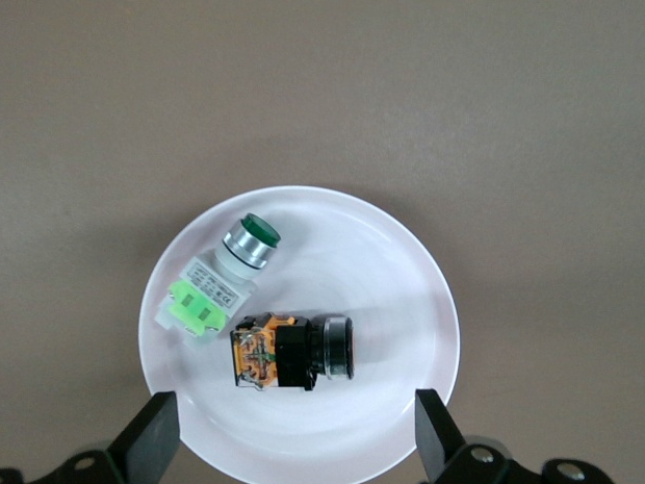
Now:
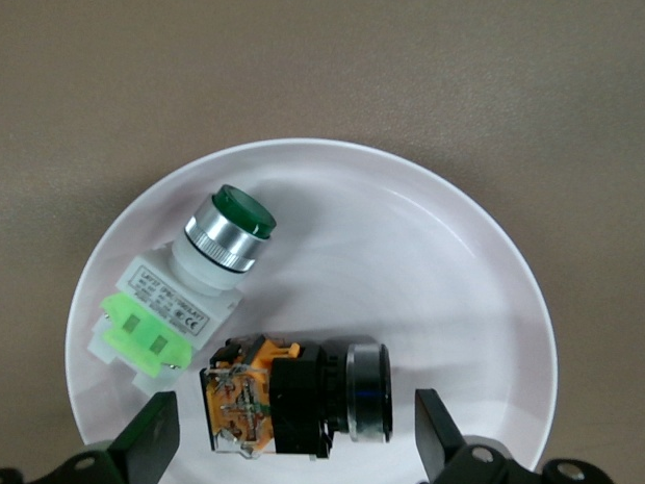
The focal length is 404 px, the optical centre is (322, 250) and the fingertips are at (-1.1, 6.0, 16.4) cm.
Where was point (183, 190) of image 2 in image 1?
[221, 216]
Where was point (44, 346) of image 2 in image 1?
[117, 321]
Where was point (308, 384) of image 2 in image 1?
[299, 340]
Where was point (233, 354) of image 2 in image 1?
[250, 324]
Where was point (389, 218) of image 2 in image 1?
[355, 236]
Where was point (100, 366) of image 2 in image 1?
[161, 331]
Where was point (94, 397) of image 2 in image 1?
[156, 354]
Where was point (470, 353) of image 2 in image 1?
[407, 325]
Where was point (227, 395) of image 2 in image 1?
[247, 347]
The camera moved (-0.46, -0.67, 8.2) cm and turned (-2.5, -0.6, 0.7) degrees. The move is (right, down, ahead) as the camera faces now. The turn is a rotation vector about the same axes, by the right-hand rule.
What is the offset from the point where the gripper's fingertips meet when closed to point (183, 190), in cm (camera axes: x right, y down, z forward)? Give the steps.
Same point in image 1: (221, 216)
Lens distortion: small
With the camera's turn undone = (221, 216) rotated by (2.5, 0.6, -0.7) degrees = (225, 199)
Shift in x = 225 - 183 = 42 px
Pixels from centre = 225 - 322 = -97 px
Depth = (focal length · move right - pixels from centre · move ahead) / shift = (404 · (-0.46) - (-97) · 8.2) / 42 = (-185.84 - (-795.4)) / 42 = 609.56 / 42 = 14.5 cm
Right of the camera = (x - centre x) · depth / focal length = (183 - 322) · 14.5 / 404 = -5.0 cm
Down from the camera = (y - centre y) · depth / focal length = (190 - 250) · 14.5 / 404 = -2.2 cm
From the fingertips = (right, down, depth) - fingertips = (-5.0, -2.2, 14.5) - (-1.1, 6.0, 16.4) = (-3.9, -8.2, -1.9) cm
Would the fingertips close on that exact spot? no
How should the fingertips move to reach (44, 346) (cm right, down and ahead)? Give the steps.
Same point in image 1: (117, 321)
Lens distortion: small
With the camera's turn undone = (117, 321) rotated by (2.5, 0.6, -0.7) degrees = (124, 305)
Shift in x = 124 - 44 = 80 px
Pixels from centre = 124 - 322 = -198 px
Depth = (focal length · move right - pixels from centre · move ahead) / shift = (404 · (-0.46) - (-198) · 8.2) / 80 = (-185.84 - (-1623.6)) / 80 = 1437.76 / 80 = 18.0 cm
Right of the camera ≈ -12.6 cm
Down from the camera ≈ 4.3 cm
From the fingertips = (right, down, depth) - fingertips = (-12.6, 4.3, 18.0) - (-1.1, 6.0, 16.4) = (-11.5, -1.7, 1.6) cm
Would the fingertips close on that exact spot? no
